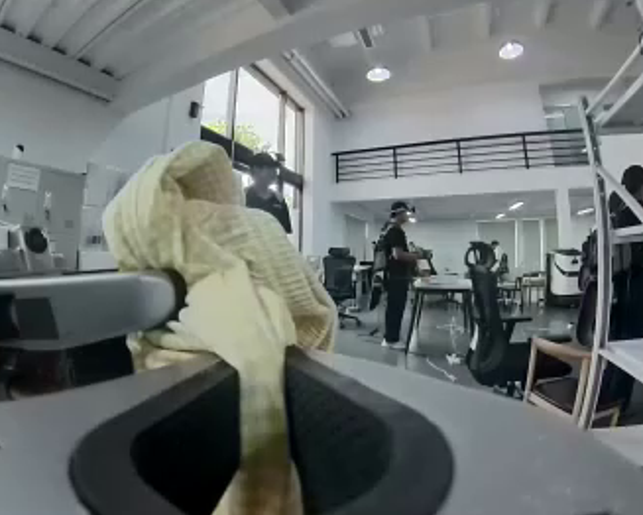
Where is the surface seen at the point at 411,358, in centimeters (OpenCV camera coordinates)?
(92.4, 103.1, 302.7)

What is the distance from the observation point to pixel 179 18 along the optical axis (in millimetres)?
1408

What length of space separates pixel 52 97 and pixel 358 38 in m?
4.88

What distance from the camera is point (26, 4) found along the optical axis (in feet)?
2.88

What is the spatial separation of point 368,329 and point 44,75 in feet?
15.07

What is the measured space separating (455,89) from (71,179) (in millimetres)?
7326

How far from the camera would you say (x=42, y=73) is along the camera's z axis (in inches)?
55.11

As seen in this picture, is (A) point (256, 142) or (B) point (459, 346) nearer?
(B) point (459, 346)

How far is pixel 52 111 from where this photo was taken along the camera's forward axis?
1626 millimetres

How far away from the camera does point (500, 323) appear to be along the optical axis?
1601 millimetres

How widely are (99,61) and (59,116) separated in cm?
59.5

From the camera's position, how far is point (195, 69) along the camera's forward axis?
168.7 centimetres

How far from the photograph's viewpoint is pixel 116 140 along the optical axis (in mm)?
2252

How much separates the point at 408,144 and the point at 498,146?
2004 millimetres

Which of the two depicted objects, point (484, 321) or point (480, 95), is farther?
point (480, 95)

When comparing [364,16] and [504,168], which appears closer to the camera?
[364,16]

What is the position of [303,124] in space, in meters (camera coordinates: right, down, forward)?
(-0.335, -2.972, 6.228)

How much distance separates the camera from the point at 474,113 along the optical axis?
591.9cm

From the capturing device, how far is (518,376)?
1597 mm

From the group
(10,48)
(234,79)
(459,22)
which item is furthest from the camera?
(459,22)

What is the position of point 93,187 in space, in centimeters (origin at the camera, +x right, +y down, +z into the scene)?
(-167.6, -47.1, 174.7)

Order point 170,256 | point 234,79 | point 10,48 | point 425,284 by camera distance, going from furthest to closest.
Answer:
point 234,79
point 425,284
point 10,48
point 170,256

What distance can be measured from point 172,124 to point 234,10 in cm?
182.4
